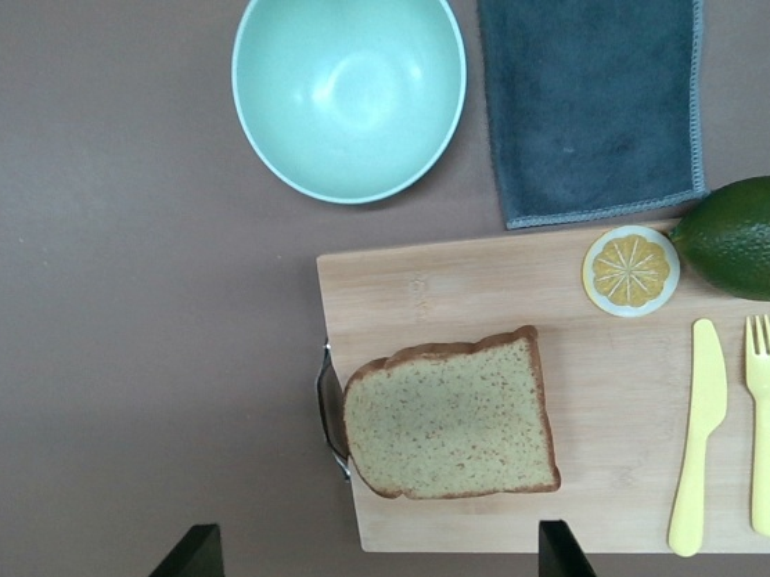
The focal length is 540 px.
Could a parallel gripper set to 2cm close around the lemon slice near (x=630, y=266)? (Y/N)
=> N
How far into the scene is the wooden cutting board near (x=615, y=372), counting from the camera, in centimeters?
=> About 35.8cm
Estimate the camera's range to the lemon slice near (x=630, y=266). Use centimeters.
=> About 33.4cm
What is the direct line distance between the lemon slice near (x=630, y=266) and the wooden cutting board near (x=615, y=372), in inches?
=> About 2.9in
